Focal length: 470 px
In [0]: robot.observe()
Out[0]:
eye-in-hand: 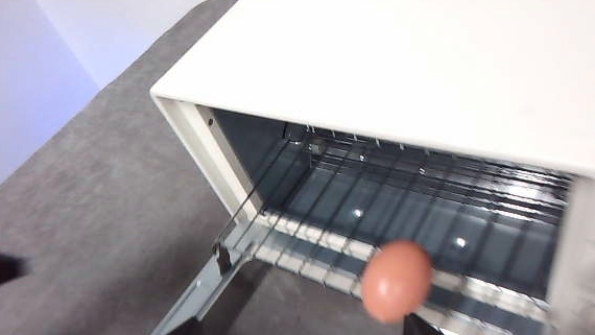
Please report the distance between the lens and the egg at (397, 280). 307 millimeters
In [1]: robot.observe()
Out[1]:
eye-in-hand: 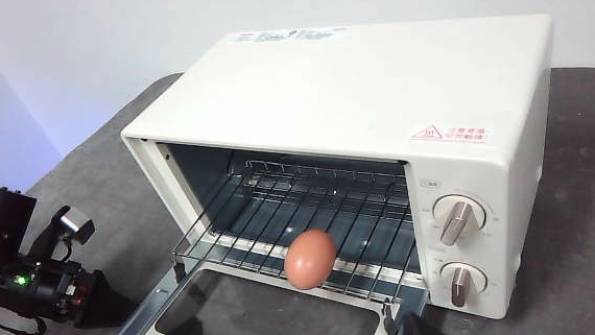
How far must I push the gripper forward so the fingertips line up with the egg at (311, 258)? 274 millimeters
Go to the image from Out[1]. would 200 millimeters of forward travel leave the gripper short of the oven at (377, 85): Yep
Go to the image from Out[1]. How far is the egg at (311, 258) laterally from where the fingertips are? 9 millimeters right
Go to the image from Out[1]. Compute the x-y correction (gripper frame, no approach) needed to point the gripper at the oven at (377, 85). 63 millimeters right; 33 millimeters up
